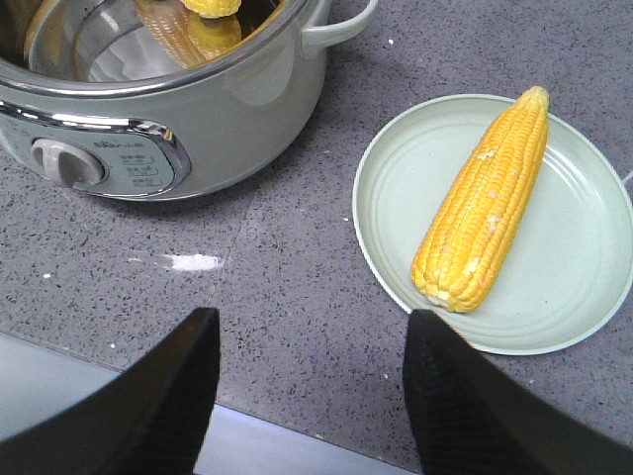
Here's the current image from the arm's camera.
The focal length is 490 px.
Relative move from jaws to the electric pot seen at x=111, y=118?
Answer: Left by 10.7 centimetres; up by 2.9 centimetres; forward by 16.1 centimetres.
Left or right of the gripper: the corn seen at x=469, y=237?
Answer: Right.
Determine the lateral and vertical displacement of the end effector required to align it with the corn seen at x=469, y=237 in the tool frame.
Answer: Right by 9.8 centimetres; down by 5.1 centimetres.
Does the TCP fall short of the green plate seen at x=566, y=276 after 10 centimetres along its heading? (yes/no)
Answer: Yes.
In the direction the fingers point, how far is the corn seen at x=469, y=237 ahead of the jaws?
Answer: 18.5 centimetres.
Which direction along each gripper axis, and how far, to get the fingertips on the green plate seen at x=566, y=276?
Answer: Right by 17.6 centimetres; down by 8.9 centimetres; forward by 20.5 centimetres.
